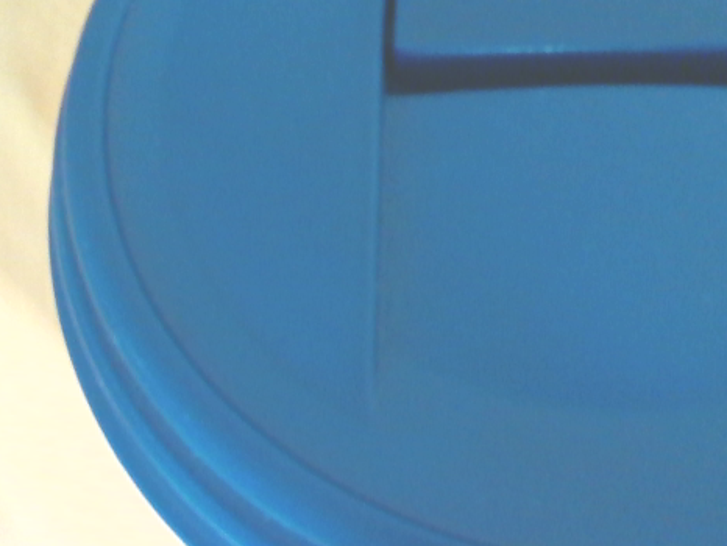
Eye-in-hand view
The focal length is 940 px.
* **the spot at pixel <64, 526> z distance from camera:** 37.1cm
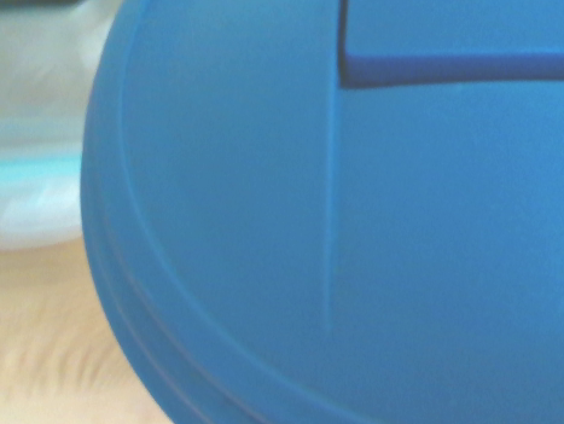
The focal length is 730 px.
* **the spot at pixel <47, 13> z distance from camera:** 47.2cm
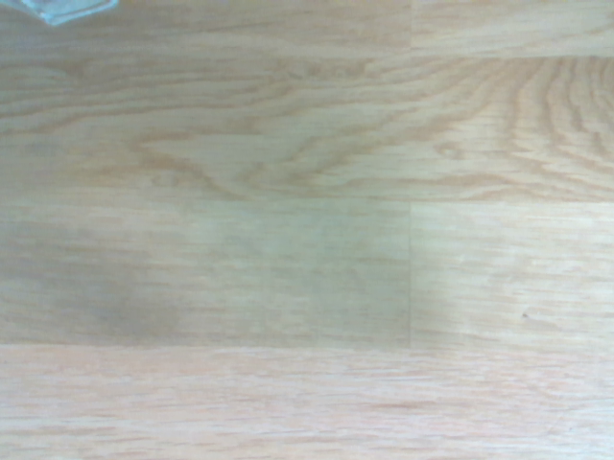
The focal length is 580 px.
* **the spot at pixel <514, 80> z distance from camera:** 20.4cm
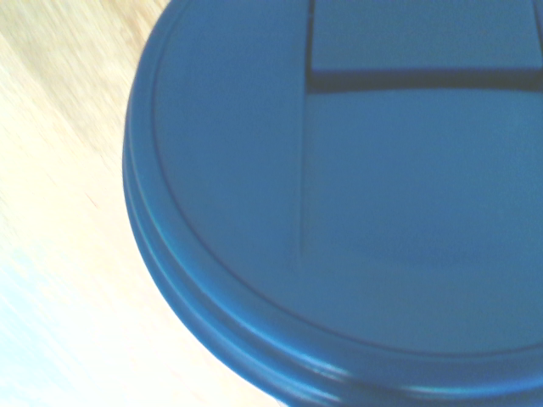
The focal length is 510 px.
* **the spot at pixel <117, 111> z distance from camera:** 32.5cm
